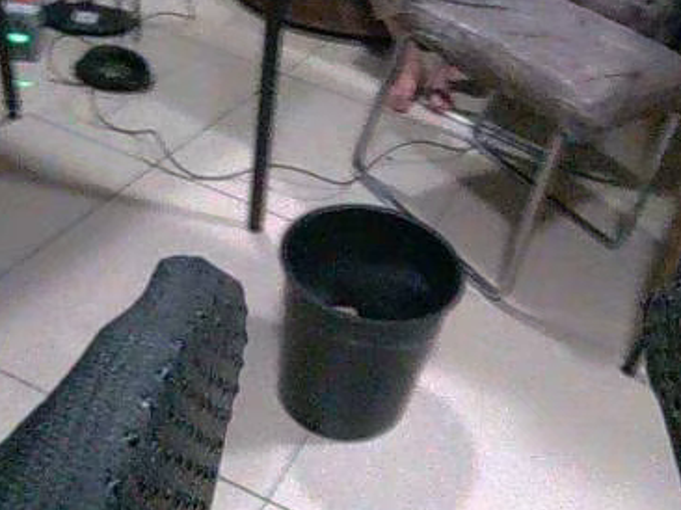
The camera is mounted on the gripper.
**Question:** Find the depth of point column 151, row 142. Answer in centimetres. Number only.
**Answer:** 153.2

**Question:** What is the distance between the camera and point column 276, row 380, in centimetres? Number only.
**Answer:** 111.2

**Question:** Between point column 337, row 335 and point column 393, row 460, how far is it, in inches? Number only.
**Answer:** 9.3

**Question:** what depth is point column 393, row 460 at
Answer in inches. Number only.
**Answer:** 40.7

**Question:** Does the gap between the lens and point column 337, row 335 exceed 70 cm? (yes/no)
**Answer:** yes

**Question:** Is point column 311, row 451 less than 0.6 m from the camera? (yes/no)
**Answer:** no

